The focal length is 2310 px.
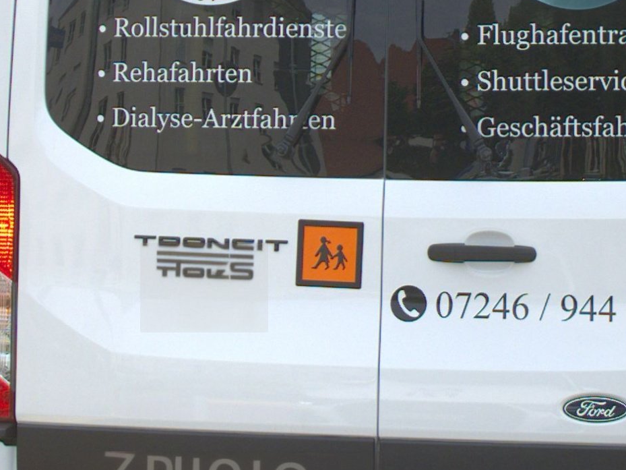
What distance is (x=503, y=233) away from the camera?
5.07 metres

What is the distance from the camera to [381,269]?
5096 mm

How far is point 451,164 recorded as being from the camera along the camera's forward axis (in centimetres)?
505

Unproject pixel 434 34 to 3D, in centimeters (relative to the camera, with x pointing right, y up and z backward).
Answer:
(27, 44, -505)

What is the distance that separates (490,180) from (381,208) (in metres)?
0.28

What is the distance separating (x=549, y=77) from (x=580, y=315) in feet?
1.72

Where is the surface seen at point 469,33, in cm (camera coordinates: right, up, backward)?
(34, 44, -503)

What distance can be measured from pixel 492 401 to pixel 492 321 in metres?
0.17

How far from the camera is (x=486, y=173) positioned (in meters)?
5.09

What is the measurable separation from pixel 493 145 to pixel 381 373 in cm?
55

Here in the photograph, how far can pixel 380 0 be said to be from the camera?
513 cm

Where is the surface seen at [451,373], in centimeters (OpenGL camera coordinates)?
(30, -30, -506)

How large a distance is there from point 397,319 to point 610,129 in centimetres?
63

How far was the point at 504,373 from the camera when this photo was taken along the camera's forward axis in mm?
5053

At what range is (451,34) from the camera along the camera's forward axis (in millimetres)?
5046

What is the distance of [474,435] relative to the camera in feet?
16.4

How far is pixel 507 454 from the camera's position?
5.02 m

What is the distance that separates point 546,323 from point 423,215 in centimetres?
35
